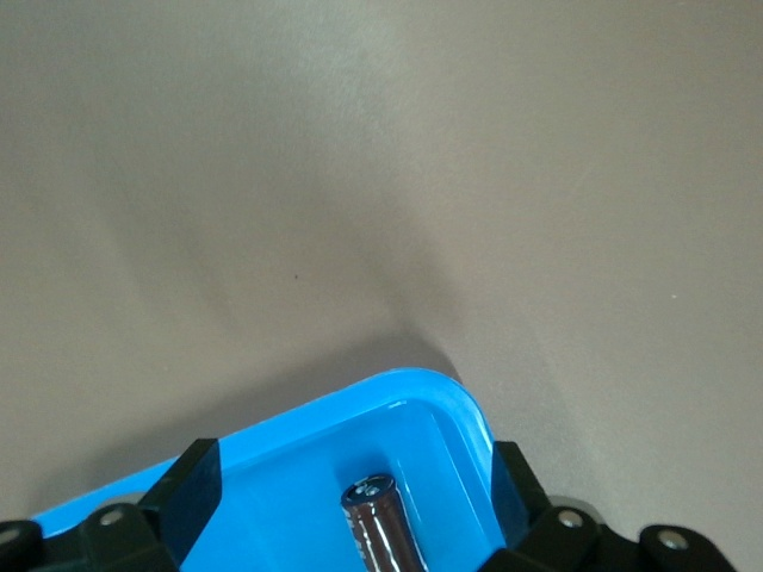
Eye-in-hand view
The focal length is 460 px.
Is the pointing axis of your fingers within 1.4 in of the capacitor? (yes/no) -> no
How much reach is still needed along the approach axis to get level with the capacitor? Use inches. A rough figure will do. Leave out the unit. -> 2
